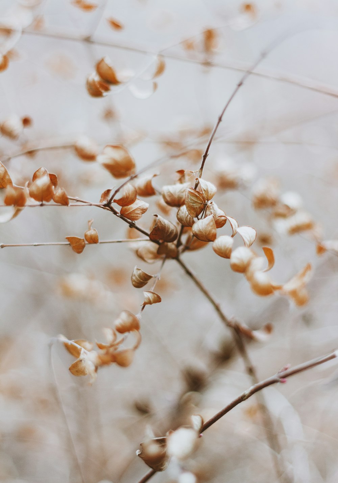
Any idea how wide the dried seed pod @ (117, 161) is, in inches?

Around 0.5 inches.

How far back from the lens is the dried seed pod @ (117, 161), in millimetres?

Around 199 millimetres.

